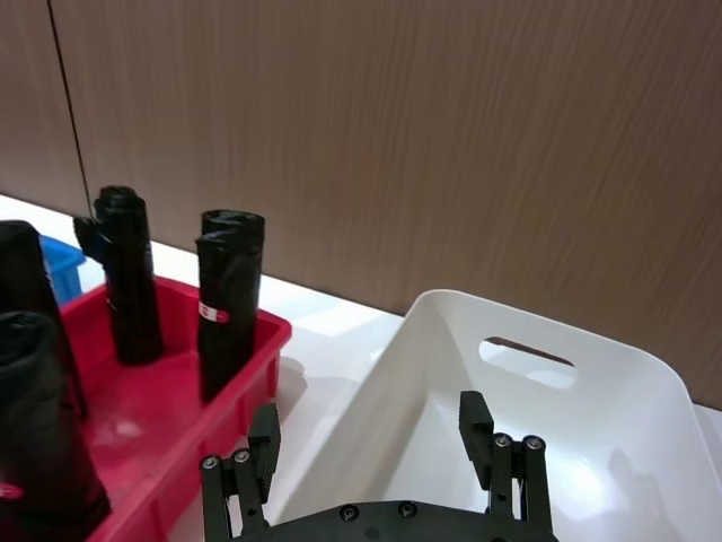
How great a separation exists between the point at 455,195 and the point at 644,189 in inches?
6.55

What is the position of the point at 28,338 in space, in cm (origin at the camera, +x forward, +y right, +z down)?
(19.8, -14.8, 3.0)

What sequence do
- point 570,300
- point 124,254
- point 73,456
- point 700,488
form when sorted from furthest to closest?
point 570,300
point 124,254
point 700,488
point 73,456

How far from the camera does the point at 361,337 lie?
49.4 centimetres

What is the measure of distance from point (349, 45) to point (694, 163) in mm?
319

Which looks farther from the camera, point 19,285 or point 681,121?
point 681,121

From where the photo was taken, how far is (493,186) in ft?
1.420

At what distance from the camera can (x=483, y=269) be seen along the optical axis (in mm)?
475

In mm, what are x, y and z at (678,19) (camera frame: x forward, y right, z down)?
(331, 240, -189)

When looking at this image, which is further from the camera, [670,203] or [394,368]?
[670,203]

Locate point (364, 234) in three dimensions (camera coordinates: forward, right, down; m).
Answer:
(0.505, 0.007, -0.042)

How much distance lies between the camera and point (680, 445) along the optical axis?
11.10 inches

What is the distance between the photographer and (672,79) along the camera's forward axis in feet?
1.139

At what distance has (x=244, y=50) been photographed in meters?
0.456

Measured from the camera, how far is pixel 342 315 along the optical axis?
52.4cm

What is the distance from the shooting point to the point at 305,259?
0.548 m

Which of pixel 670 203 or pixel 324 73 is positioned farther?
pixel 324 73

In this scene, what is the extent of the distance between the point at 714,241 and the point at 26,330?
1.650ft

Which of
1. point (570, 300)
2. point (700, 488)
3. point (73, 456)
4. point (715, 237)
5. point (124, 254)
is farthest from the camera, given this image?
point (570, 300)

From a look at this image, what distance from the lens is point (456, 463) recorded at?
0.360 metres

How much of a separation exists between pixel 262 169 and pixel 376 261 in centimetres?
16.8

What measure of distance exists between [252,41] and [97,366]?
347 millimetres

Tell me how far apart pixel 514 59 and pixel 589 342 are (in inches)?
9.62
